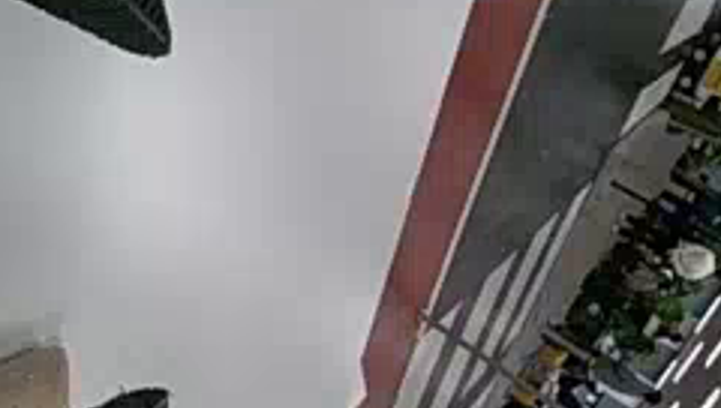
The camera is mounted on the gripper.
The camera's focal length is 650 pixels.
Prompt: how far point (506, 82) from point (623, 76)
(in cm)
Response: 252.5 cm.

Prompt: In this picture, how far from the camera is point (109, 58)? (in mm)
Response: 276 mm.

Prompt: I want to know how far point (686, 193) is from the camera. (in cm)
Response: 865.9 cm.

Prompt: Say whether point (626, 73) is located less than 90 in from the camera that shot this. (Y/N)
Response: N.

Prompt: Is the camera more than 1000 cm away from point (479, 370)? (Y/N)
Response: N.

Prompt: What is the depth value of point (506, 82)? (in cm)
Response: 330.7 cm.

